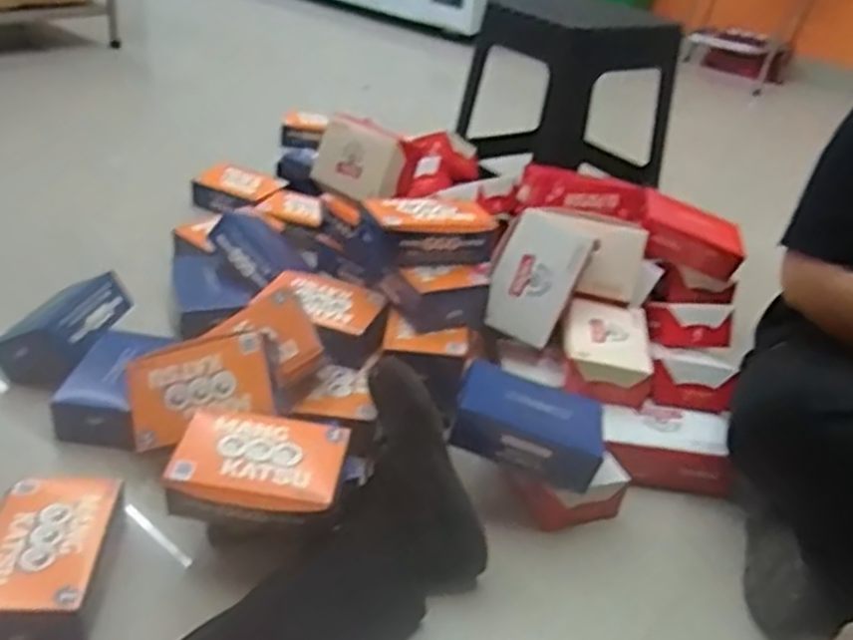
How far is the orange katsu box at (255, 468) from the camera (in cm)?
85.3
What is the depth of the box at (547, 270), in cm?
112.4
